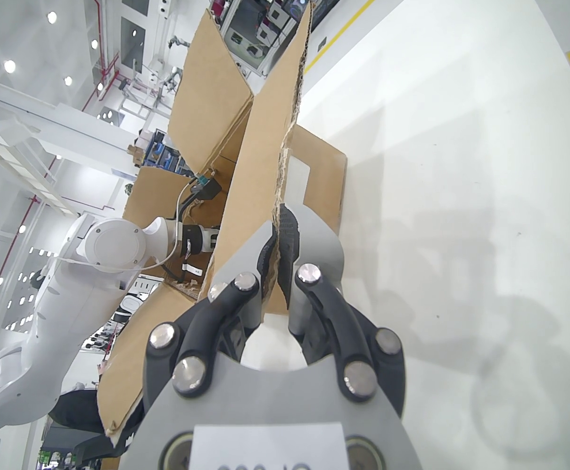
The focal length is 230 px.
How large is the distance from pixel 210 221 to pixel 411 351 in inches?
17.71

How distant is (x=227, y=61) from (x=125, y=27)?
28.773ft

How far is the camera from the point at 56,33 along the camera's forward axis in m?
4.269

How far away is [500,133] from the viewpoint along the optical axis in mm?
172

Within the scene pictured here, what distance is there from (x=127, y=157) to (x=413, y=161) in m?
7.256

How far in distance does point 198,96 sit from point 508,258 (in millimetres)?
415

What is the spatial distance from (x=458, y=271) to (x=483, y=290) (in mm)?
21

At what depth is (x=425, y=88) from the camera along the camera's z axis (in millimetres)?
245

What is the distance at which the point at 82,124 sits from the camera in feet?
16.882

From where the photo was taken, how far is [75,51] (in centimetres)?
502.6

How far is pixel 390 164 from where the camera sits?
0.262 meters

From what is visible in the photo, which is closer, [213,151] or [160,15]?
[213,151]

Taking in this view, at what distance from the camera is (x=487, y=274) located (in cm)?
16.0

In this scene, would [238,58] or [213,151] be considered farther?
[238,58]

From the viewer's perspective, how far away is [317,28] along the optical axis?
2.241 m

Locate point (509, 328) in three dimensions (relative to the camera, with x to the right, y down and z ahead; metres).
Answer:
(0.147, 0.061, 0.142)

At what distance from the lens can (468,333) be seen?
16.1 centimetres

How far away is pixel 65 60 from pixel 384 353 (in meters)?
8.707

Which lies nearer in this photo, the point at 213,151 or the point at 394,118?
the point at 394,118

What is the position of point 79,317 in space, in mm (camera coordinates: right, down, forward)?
(-289, 117, 302)

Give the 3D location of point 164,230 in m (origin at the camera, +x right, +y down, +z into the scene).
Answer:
(-0.195, -0.007, 0.357)

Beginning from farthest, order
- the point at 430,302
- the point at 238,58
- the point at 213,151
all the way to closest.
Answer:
the point at 238,58 → the point at 213,151 → the point at 430,302

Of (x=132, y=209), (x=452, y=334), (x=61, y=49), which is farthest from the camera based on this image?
(x=61, y=49)
